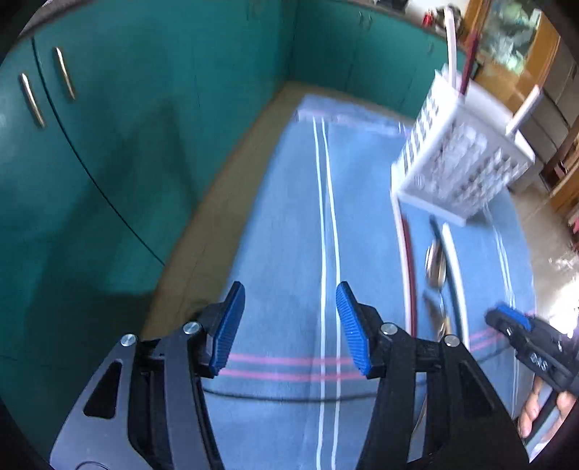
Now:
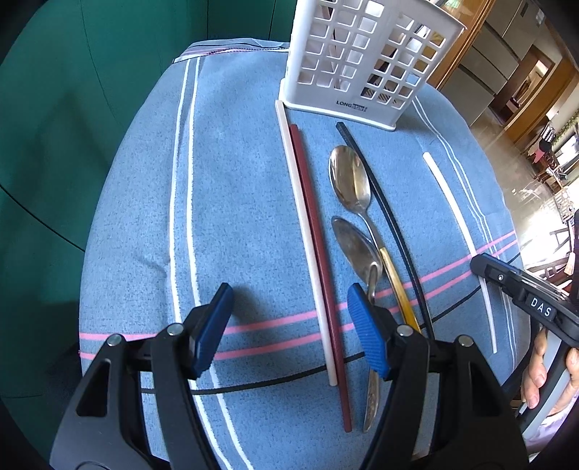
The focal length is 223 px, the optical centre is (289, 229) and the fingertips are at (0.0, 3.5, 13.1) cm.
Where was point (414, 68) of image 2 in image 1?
[492, 183]
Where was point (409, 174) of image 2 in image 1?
[470, 261]
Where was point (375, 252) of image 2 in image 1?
[443, 320]
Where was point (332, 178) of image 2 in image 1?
[426, 266]
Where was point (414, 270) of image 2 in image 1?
[462, 333]
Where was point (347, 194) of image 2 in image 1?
[434, 278]
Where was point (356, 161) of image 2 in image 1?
[441, 252]
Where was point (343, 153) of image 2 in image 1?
[435, 247]
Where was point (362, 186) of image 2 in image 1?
[443, 272]
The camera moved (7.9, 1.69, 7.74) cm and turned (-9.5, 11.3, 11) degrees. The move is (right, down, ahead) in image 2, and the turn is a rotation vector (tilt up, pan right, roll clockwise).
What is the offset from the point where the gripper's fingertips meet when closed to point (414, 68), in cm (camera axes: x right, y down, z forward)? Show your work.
Same point in image 1: (492, 183)
Lens distortion: too large to triangulate
Depth by eye ≈ 14.6 cm
Right of the camera ≈ 12.0 cm
Down from the camera ≈ -15.6 cm
From the fingertips = (right, down, depth) − fingertips = (12.0, -15.6, 14.6) − (0.0, 3.5, 13.1) = (12.0, -19.1, 1.5) cm
Between the fingers? no
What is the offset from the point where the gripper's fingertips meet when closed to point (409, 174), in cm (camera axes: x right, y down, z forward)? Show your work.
Same point in image 1: (470, 261)
Lens distortion: too large to triangulate
Depth by eye ≈ 20.2 cm
Right of the camera ≈ 12.5 cm
Down from the camera ≈ -5.7 cm
From the fingertips = (right, down, depth) − fingertips = (12.5, -5.7, 20.2) − (0.0, 3.5, 13.1) = (12.5, -9.2, 7.1) cm
Between the fingers? no
